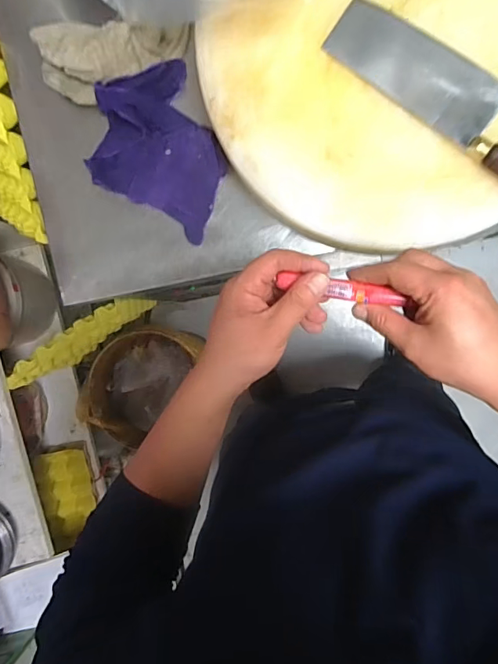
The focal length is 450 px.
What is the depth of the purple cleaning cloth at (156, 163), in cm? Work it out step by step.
Edges: (185, 64), (185, 236)
Physical size ~ 22.6 cm
Size in pixels = 236 - 64 = 172 px
Distance from the camera = focal length * physical size / size in pixels = 450 * 22.6 / 172 = 59.1 cm
